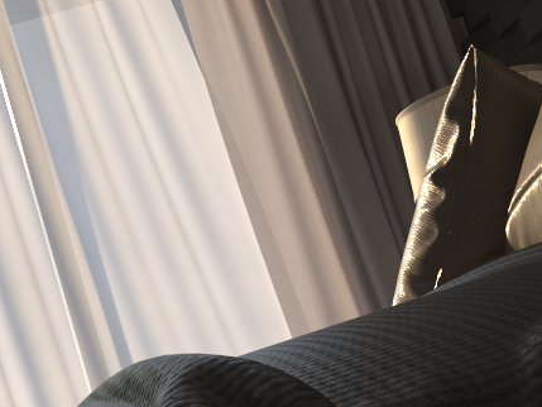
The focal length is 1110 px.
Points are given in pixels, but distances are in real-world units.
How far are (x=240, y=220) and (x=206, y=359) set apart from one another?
341 cm

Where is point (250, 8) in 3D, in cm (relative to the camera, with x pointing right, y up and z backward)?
(-7, 69, -405)

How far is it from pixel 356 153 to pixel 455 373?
11.7 feet

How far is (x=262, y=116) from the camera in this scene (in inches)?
157

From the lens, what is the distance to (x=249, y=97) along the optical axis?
4005mm

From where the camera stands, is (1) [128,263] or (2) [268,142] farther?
(2) [268,142]

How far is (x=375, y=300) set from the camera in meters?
3.80

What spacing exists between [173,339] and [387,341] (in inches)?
127

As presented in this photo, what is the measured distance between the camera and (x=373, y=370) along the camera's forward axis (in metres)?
0.46

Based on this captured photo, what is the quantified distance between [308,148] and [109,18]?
0.83 meters

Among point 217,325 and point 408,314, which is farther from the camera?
point 217,325

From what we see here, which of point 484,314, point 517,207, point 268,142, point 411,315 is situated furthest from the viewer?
point 268,142

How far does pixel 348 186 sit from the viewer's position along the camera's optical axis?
3990mm

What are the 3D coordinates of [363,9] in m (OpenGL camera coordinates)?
(0.35, 0.73, -4.27)

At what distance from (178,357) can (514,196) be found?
101cm

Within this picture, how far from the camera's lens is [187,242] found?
151 inches

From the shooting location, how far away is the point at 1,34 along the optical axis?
12.4 ft

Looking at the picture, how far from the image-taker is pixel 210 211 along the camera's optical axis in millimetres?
3855

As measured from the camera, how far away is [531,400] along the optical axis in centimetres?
40

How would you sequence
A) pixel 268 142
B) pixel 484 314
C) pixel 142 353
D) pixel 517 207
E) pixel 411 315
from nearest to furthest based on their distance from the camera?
pixel 484 314 < pixel 411 315 < pixel 517 207 < pixel 142 353 < pixel 268 142

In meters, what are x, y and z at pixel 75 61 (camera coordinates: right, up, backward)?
(-0.66, 0.48, -3.90)

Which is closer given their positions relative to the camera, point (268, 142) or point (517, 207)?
point (517, 207)

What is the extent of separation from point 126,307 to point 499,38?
1576 millimetres
